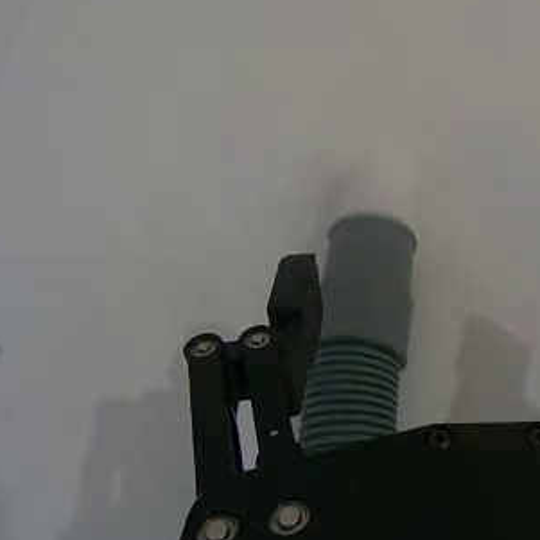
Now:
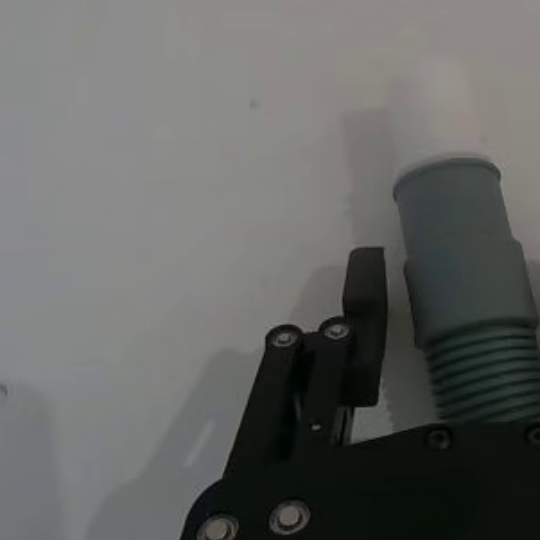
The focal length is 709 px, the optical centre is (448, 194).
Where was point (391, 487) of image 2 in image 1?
on the gripper
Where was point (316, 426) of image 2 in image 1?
on the gripper
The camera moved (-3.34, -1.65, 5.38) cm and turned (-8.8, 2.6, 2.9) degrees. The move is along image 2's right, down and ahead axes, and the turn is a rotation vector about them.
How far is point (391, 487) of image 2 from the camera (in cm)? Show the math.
In image 1: it moves with the camera, so can't triangulate
Depth ≈ 9.9 cm
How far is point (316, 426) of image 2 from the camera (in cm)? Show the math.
In image 1: it moves with the camera, so can't triangulate
Depth ≈ 12.2 cm
